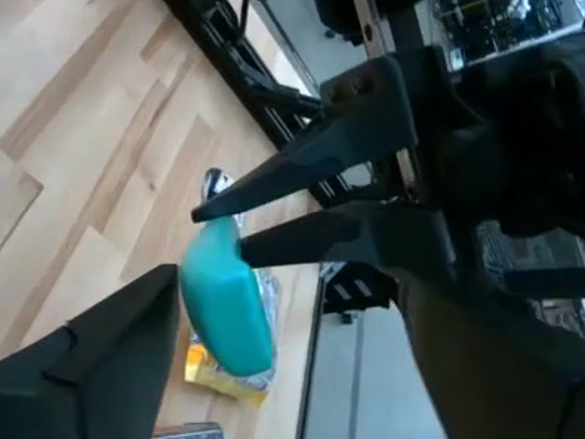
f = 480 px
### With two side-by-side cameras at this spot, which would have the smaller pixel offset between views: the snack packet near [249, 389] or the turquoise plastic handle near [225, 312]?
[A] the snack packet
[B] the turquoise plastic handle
A

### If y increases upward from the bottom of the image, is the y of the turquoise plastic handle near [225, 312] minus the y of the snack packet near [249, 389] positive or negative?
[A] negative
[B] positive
B

